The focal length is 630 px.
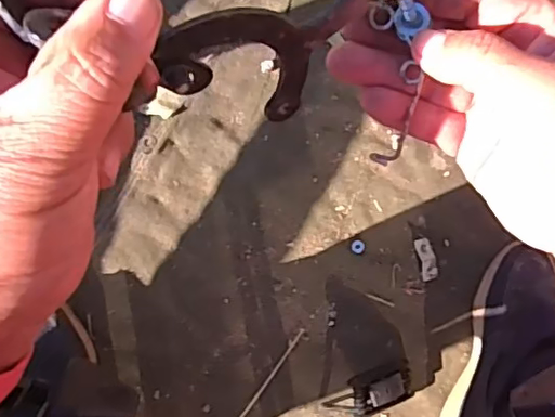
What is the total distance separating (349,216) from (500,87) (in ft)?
1.761

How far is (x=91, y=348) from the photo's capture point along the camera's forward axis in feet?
2.389

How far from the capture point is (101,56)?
0.595 feet

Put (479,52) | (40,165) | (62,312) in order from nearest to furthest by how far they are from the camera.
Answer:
(40,165) < (479,52) < (62,312)

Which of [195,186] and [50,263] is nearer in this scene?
[50,263]

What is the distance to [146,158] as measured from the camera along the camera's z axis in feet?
2.513

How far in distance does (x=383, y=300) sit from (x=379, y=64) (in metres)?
0.526

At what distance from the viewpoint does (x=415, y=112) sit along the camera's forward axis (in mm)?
279

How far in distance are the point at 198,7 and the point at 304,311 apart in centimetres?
40.0

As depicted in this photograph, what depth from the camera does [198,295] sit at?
0.746m

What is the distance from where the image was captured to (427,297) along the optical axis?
2.503ft

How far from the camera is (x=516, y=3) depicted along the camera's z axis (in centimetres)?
25.3

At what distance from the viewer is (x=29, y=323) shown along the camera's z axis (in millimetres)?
219

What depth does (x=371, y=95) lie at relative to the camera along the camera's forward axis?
10.72 inches

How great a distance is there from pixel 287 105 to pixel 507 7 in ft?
0.333

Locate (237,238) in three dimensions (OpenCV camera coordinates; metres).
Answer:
(-0.046, 0.036, 0.760)

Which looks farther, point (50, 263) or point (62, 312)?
point (62, 312)

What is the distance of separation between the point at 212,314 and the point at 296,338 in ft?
0.341

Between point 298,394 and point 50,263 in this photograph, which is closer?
point 50,263

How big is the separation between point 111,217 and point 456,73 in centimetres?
57.5

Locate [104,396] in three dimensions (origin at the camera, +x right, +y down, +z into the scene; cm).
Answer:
(-6.3, 6.9, 23.7)

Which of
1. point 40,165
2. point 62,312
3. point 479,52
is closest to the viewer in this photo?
point 40,165

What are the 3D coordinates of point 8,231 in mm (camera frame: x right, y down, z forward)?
(-76, 6, 187)
